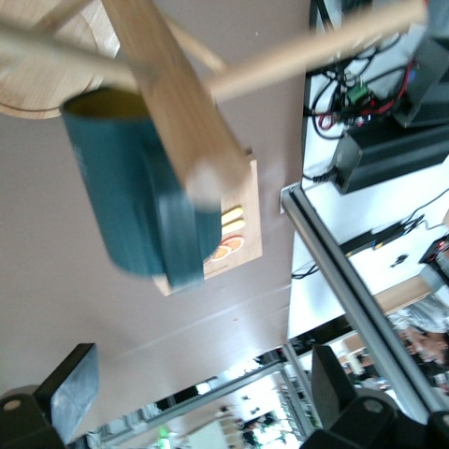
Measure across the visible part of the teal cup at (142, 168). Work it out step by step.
True span ~ 8.4 cm
Endpoints: (116, 90), (182, 287)
Span in pixels = sqrt((182 - 116)**2 + (287 - 90)**2) = 208 px
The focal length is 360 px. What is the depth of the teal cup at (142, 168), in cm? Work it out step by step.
Distance = focal length * true span / span in pixels = 360 * 8.4 / 208 = 14.5 cm
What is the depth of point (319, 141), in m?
0.623
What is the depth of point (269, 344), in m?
1.666
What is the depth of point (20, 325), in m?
0.698
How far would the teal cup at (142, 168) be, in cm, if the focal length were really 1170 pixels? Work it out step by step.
Distance = focal length * true span / span in pixels = 1170 * 8.4 / 208 = 47.2 cm
